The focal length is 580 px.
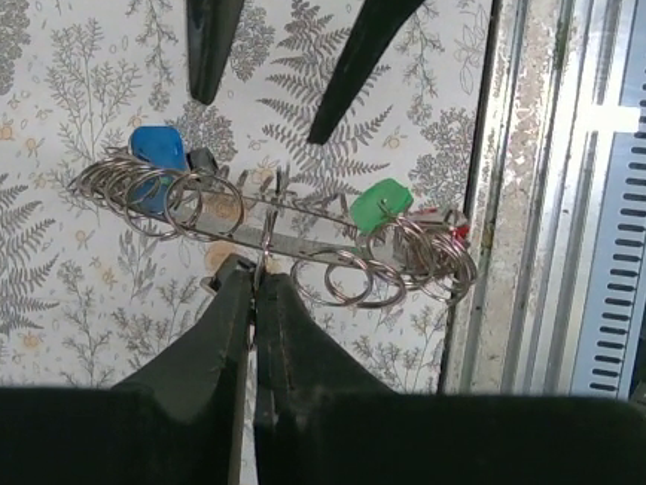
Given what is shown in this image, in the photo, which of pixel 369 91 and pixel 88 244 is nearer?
pixel 369 91

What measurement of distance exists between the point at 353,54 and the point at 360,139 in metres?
0.319

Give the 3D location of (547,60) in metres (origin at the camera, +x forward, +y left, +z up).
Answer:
(0.421, -0.159, 0.131)

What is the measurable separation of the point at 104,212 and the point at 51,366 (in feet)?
0.485

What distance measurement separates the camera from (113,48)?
44.2 cm

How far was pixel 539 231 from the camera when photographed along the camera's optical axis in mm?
440

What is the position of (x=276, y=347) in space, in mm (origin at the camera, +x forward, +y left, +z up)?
(93, 8, -17)

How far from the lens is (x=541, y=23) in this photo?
0.418m

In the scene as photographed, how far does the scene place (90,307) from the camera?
1.569 ft

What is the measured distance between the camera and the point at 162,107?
447 millimetres

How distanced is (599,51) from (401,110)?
5.57 inches

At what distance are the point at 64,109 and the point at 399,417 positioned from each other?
0.487 m

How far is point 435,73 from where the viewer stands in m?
0.428

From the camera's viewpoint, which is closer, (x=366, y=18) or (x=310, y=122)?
(x=366, y=18)

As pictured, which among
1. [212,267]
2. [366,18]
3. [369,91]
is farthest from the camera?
[212,267]

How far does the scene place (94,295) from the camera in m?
0.476

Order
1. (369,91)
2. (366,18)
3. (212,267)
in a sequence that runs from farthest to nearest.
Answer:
(212,267) → (369,91) → (366,18)

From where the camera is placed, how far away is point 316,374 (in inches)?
3.21

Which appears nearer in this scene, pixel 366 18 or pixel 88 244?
pixel 366 18

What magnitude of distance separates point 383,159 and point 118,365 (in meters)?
0.279

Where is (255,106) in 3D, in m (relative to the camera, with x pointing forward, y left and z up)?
(0.442, 0.053, 0.106)

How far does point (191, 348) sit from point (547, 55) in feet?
1.329

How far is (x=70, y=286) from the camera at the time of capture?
0.477 m
